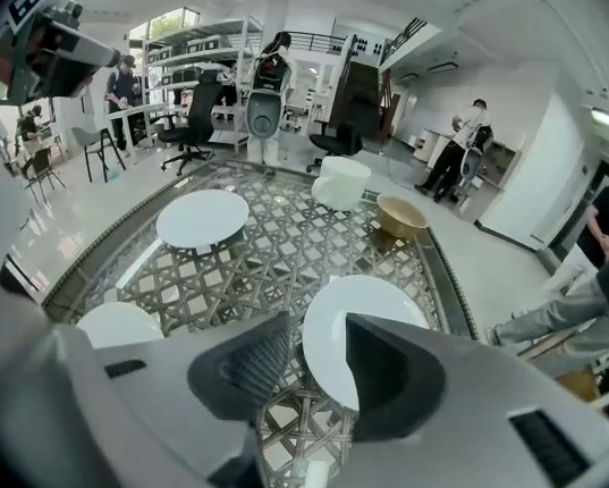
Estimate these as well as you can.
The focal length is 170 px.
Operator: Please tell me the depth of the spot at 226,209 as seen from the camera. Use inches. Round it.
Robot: approximately 12 inches
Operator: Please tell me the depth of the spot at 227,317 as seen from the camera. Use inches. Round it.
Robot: approximately 7 inches
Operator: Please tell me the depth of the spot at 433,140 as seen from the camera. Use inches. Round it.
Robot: approximately 109 inches
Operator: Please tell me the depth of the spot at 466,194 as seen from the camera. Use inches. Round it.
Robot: approximately 74 inches
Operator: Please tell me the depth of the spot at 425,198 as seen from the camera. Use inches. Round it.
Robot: approximately 90 inches
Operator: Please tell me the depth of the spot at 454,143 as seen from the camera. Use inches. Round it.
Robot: approximately 65 inches
